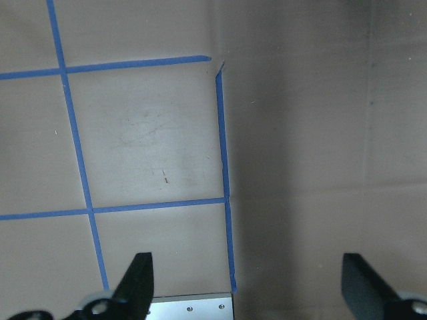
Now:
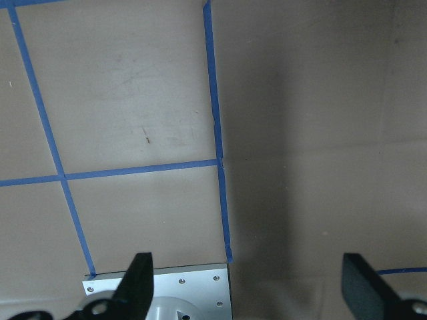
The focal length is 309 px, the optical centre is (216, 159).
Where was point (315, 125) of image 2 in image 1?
[307, 169]
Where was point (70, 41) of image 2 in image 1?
[108, 100]
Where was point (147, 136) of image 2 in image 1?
[165, 177]
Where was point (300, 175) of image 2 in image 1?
[296, 212]
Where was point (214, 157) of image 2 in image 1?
[222, 196]
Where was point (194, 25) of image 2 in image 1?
[208, 89]
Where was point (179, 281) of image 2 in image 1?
[187, 308]
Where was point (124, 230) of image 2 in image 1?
hidden
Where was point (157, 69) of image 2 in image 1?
[176, 123]
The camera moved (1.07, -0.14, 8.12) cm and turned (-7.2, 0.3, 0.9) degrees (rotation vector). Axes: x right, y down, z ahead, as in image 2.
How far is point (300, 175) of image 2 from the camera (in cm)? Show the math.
In image 1: (296, 212)
Lens distortion: small
Corrected for the turn = (296, 212) rotated by (7.2, -0.3, -0.9) degrees = (294, 171)
Shift in x = 294 − 300 = -6 px, too small to triangulate
Estimated depth ≈ 47.6 cm
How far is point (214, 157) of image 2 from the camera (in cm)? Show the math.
In image 1: (222, 196)
Lens distortion: small
Corrected for the turn = (222, 196) rotated by (7.2, -0.3, -0.9) degrees = (221, 157)
Shift in x = 221 − 214 = 7 px, too small to triangulate
Estimated depth ≈ 46.1 cm
